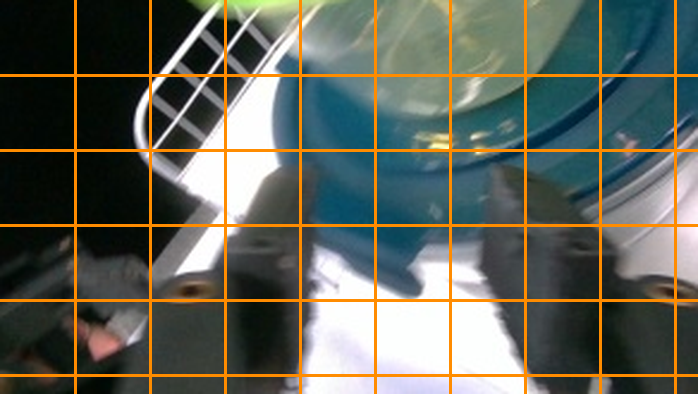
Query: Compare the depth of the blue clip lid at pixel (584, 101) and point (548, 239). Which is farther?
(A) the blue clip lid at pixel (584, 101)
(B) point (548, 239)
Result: A
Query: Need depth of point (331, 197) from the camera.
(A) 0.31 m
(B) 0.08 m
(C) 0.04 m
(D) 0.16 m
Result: D
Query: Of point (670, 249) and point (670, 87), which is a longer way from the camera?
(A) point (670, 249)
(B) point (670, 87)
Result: A
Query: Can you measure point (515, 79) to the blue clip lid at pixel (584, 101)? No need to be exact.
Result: 0.02 m
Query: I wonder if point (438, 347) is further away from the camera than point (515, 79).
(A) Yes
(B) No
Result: A
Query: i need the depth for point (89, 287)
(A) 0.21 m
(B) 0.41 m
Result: A
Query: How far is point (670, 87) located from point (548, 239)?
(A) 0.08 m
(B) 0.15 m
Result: A
